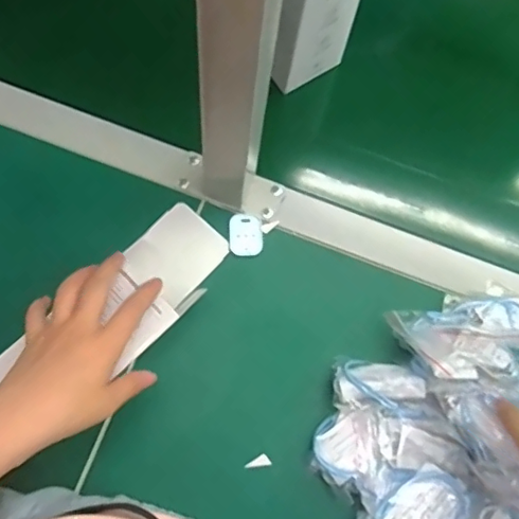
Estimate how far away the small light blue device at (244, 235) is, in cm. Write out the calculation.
Edge pixels: (246, 213), (246, 257)
True size: about 4.0 cm
Size in the image = 257 - 213 = 44 px
Focal length: about 600 px
Distance from the camera = focal length * true size / size in the image = 600 * 4.0 / 44 = 54.5 cm
